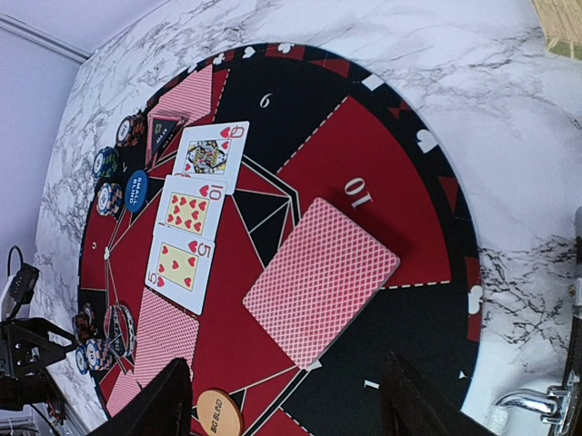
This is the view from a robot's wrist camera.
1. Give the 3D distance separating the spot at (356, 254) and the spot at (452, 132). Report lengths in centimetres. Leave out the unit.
9.5
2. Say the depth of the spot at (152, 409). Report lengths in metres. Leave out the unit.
0.063
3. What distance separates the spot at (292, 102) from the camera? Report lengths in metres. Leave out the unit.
0.232
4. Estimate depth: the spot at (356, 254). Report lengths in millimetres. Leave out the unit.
172
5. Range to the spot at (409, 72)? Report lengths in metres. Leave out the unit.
0.186
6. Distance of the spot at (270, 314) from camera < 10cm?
no
